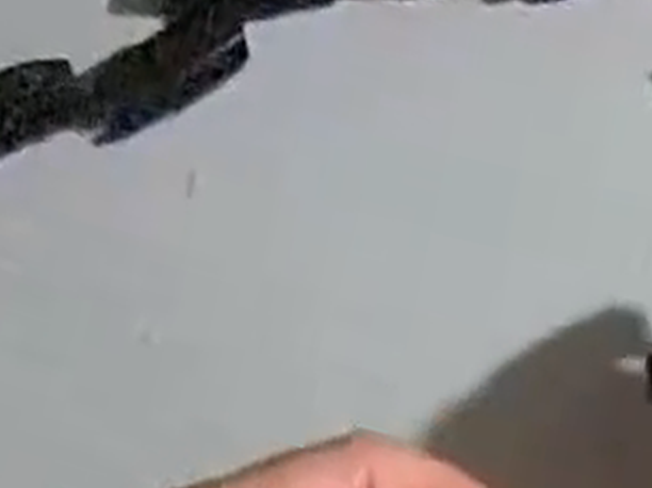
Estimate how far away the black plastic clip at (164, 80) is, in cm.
42.5
